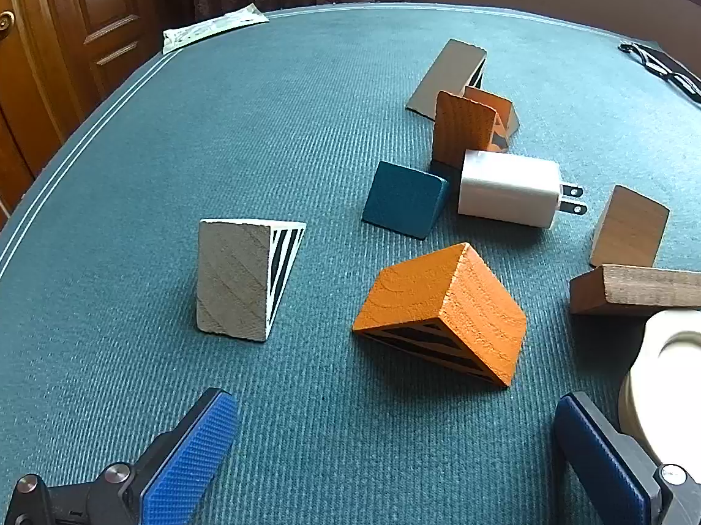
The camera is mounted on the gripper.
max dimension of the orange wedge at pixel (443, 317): 5.6 cm
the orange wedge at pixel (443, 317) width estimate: 3.8 cm
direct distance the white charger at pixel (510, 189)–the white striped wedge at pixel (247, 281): 10.7 cm
